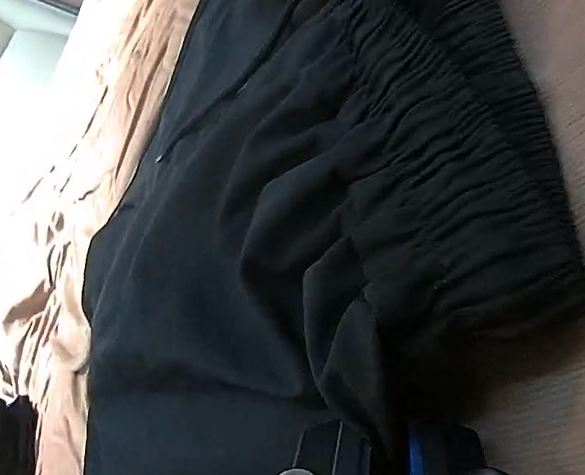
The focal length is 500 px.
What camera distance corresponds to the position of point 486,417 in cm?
10.8

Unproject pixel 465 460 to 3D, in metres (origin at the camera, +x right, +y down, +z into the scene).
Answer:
(0.031, 0.042, 0.088)

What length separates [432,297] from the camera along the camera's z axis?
4.10 inches

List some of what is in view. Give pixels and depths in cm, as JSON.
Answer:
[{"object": "fabric", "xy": [346, 358], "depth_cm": 10.9}]

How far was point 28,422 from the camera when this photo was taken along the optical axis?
575 millimetres

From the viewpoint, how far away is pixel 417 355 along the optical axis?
108mm

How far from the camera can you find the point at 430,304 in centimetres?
10.4

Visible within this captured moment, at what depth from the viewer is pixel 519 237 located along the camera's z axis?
0.323ft

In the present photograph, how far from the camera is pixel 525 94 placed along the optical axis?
116 mm

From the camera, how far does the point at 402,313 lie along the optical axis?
10.7 cm
